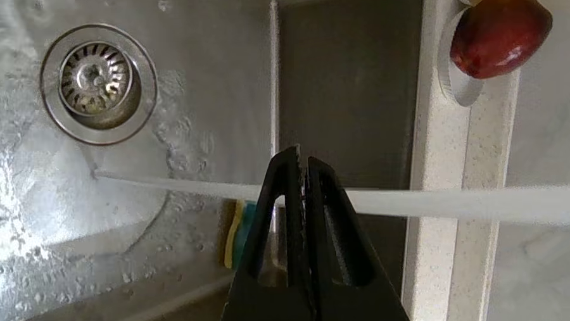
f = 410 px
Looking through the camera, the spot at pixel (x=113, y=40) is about 43 cm away.
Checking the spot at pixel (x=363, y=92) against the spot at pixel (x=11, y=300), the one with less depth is the spot at pixel (x=11, y=300).
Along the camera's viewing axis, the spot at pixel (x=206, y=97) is 51 cm out.
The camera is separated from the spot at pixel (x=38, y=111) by 38 cm.
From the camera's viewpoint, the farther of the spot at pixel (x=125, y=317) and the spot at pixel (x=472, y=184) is the spot at pixel (x=472, y=184).
